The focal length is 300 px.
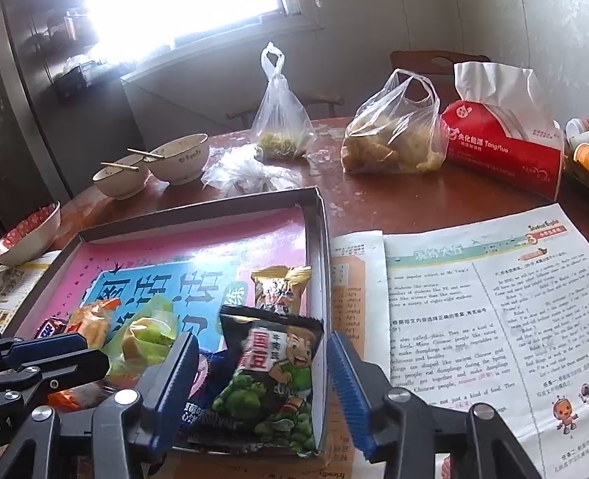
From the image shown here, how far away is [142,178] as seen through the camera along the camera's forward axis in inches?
18.70

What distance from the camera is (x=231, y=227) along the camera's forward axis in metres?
0.294

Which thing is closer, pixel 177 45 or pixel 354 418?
pixel 354 418

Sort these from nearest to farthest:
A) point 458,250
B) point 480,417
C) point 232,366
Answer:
1. point 480,417
2. point 232,366
3. point 458,250

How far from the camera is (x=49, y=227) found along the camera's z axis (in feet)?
1.245

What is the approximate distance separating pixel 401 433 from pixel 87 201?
68.9cm

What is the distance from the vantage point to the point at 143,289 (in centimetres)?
24.4

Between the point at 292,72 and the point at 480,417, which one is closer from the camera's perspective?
the point at 480,417

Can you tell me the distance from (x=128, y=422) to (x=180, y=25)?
1505mm

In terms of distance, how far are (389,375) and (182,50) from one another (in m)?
1.385

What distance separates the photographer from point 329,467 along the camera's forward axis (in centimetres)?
12.2

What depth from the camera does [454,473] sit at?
0.057m

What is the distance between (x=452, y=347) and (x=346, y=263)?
109 millimetres

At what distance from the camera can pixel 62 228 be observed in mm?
454

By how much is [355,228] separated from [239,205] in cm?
11.5

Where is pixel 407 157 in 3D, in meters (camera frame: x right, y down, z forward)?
(0.141, -0.102, 0.345)

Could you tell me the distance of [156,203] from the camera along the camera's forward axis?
1.409 ft

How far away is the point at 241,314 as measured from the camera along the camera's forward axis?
0.135m

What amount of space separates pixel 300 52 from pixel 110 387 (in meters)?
1.276

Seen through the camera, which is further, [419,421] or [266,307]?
[266,307]

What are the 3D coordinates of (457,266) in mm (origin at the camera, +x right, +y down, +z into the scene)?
(135, 20, 221)

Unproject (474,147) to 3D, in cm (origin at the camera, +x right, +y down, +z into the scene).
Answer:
(23.0, -11.9, 32.0)

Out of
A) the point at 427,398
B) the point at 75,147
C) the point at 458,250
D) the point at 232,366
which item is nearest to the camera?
the point at 232,366
